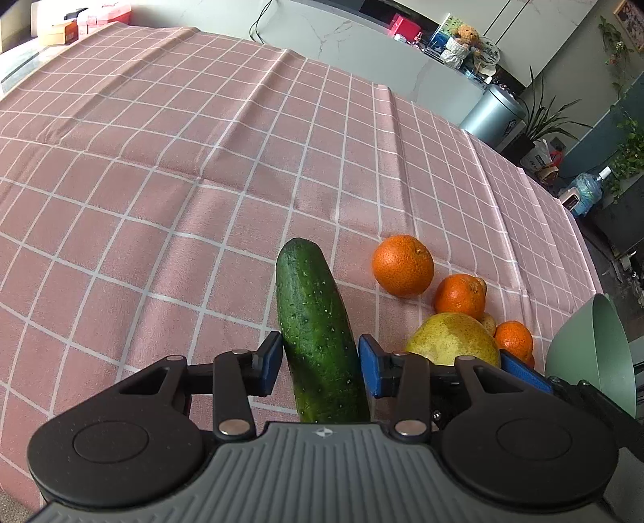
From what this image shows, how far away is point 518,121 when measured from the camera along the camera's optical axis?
1.230m

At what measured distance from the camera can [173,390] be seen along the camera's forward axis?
0.232ft

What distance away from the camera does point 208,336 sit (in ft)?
0.536

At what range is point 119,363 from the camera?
13.4cm

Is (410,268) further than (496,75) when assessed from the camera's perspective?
No

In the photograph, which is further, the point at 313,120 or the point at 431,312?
the point at 313,120

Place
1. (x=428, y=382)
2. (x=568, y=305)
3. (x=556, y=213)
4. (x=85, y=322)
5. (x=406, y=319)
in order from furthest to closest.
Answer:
1. (x=556, y=213)
2. (x=568, y=305)
3. (x=406, y=319)
4. (x=85, y=322)
5. (x=428, y=382)

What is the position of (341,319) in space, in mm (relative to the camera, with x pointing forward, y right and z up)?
(143, 8, -25)

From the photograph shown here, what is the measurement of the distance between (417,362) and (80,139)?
0.305 m

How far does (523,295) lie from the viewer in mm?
297

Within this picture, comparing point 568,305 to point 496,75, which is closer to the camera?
point 568,305

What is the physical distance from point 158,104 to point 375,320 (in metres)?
0.291

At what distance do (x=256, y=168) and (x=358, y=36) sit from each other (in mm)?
1477

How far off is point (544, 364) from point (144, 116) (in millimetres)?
493

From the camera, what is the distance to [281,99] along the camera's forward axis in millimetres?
308

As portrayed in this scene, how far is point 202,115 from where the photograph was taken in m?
0.249

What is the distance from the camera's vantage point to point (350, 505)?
3.9 cm

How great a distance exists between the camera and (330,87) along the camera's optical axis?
0.367 meters

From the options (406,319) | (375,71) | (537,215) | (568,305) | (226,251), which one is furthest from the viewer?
(375,71)

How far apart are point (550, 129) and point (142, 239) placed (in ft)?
7.395

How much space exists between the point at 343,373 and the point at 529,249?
1.258 feet

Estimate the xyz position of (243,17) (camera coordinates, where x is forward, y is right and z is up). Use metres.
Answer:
(1.092, -0.411, 1.288)

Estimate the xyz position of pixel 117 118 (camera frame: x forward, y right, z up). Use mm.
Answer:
(211, -198, 144)
